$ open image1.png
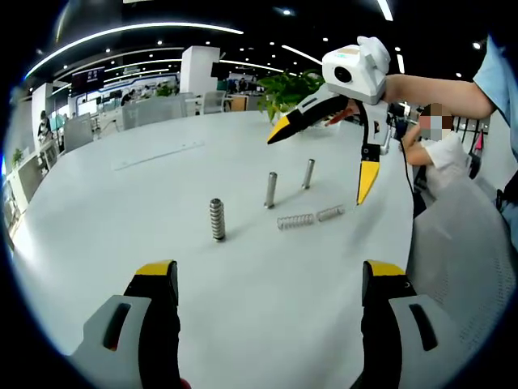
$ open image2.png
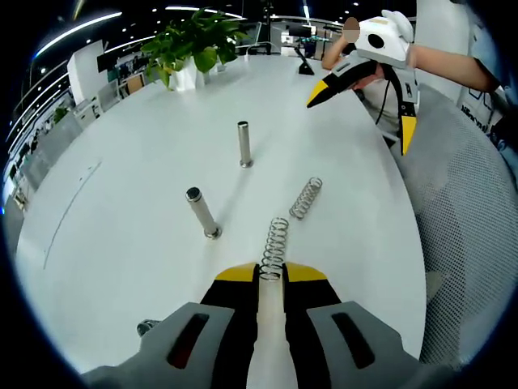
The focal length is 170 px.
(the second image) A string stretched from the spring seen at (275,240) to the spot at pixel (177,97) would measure 53.4 centimetres.
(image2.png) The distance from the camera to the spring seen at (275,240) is 14.6 centimetres.
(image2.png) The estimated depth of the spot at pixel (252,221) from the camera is 16.4 centimetres.
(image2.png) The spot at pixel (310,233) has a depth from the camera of 15.4 centimetres.
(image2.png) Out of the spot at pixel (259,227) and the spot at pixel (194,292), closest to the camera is the spot at pixel (194,292).
